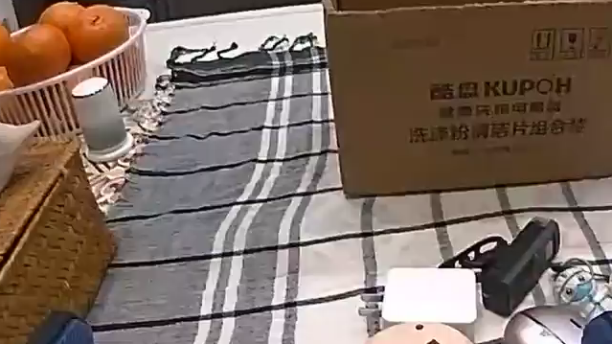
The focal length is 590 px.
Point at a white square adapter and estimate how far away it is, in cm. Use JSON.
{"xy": [432, 295], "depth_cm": 32.9}
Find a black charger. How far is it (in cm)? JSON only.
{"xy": [523, 262], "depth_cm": 33.6}
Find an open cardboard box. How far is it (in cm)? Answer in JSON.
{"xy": [486, 80], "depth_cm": 38.9}
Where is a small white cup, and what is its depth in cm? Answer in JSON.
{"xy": [98, 114], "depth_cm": 52.0}
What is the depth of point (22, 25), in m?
1.72
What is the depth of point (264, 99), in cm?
61.1
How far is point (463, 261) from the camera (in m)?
0.36
